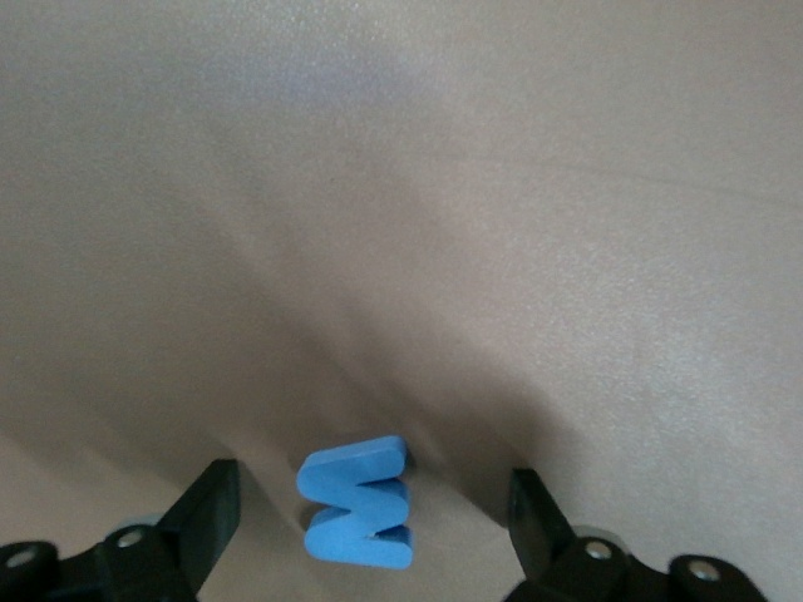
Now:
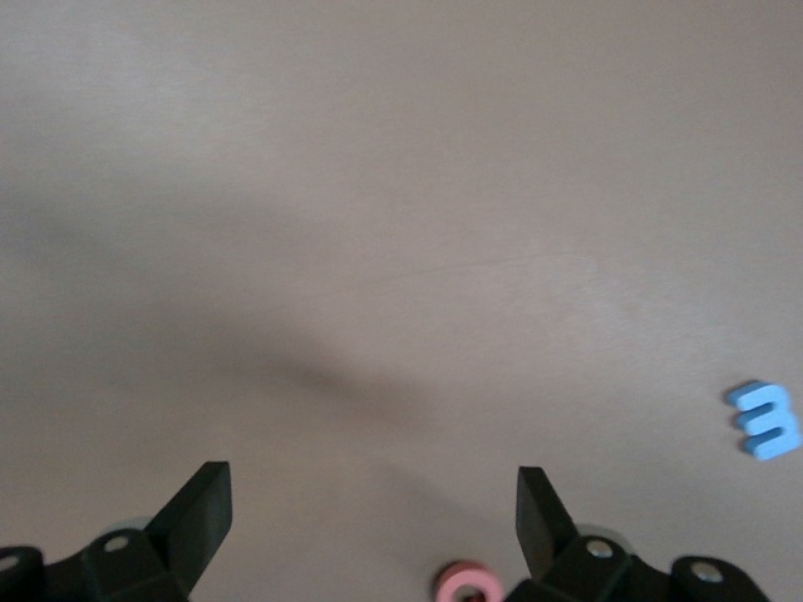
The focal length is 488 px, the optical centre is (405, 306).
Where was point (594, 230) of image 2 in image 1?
out of view
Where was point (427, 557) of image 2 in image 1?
out of view
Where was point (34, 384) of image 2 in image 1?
[19, 128]
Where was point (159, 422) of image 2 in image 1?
[198, 271]
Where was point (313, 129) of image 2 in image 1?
out of view
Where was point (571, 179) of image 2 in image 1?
out of view
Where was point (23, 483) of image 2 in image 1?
out of view
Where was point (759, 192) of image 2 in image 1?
out of view
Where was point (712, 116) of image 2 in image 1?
out of view
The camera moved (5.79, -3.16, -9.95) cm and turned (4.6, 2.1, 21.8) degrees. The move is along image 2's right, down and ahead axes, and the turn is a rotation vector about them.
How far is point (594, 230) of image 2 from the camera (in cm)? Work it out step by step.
Match in image 1: out of view, so can't triangulate
Estimated depth ≈ 23.2 cm
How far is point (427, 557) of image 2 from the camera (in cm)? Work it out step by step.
Match in image 1: out of view, so can't triangulate
Estimated depth ≈ 24.4 cm
